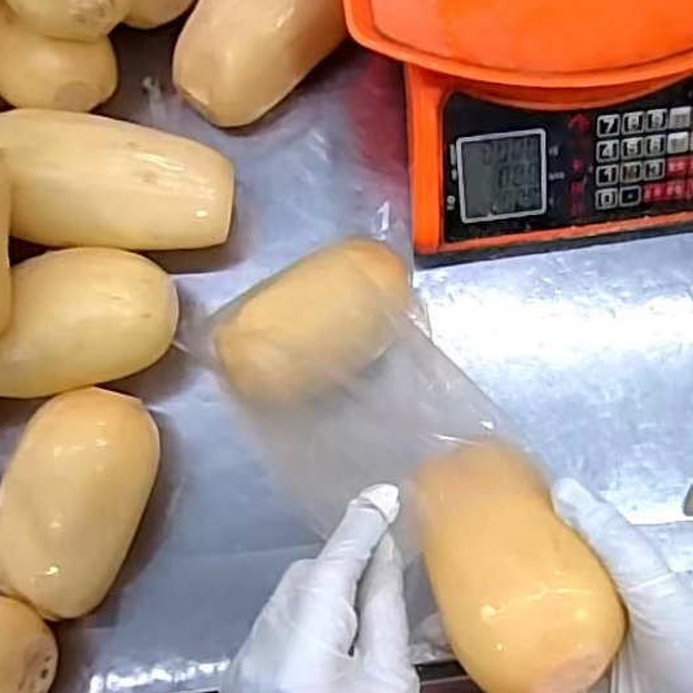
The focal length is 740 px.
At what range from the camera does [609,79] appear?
437mm

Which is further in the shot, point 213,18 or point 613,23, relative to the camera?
point 213,18

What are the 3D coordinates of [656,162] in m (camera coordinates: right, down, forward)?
(0.212, -0.124, 0.491)

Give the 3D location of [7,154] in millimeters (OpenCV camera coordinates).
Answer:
(-197, -111, 489)

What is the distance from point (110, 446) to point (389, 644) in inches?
8.89

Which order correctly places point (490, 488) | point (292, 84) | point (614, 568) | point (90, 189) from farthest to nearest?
point (292, 84) > point (90, 189) > point (490, 488) > point (614, 568)

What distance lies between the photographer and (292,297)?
0.474m

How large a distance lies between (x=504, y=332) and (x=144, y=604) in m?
0.309

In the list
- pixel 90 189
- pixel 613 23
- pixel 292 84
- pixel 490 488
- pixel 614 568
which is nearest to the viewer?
pixel 614 568

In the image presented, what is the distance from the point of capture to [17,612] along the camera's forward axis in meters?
0.466

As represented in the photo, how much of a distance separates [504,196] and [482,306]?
0.079 metres

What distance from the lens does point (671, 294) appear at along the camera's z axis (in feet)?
1.718

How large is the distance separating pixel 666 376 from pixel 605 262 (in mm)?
95

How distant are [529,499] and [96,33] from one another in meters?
0.387

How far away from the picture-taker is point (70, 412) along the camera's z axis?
47.2cm

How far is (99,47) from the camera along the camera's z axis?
0.522 meters

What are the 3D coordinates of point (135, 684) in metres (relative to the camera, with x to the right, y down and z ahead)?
(-0.134, 0.221, 0.487)

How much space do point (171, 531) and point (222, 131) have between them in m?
0.287

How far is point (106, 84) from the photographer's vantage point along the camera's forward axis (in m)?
0.537

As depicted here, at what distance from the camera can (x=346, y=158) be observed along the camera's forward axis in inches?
21.83

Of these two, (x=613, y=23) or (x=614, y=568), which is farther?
(x=613, y=23)

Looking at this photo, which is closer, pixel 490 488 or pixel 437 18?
pixel 490 488

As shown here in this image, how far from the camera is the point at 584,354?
20.21 inches
